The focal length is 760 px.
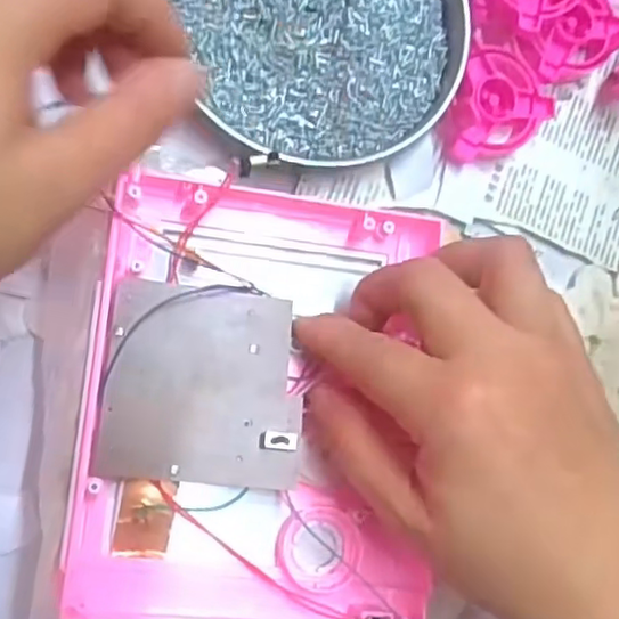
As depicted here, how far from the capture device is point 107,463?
0.27 metres

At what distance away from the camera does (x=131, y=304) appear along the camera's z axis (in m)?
0.28

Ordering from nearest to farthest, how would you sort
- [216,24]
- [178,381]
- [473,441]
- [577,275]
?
[473,441] < [178,381] < [216,24] < [577,275]

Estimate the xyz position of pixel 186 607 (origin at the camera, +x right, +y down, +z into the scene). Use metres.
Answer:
(-0.044, 0.107, 0.268)

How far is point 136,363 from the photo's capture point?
27.5cm

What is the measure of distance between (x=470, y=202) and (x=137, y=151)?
0.625ft

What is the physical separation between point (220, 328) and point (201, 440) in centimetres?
4.3

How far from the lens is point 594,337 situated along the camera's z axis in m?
0.36

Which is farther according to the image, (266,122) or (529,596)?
(266,122)

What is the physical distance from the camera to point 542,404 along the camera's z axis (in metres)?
0.24

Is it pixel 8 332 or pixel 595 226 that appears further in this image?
pixel 595 226

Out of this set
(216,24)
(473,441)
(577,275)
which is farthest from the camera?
(577,275)

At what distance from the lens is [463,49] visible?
34.2cm

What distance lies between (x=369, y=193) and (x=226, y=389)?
0.381 ft

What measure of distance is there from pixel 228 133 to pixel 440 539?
0.18 m

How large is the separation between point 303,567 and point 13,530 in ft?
0.38

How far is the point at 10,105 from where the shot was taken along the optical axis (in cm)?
18.0

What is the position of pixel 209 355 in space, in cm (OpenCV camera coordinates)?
(-3.8, 1.7, 28.4)

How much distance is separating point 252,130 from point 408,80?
2.89 inches

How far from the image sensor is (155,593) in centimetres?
26.5

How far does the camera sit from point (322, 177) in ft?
1.10

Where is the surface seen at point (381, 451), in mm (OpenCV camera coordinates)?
(24, 48, 259)
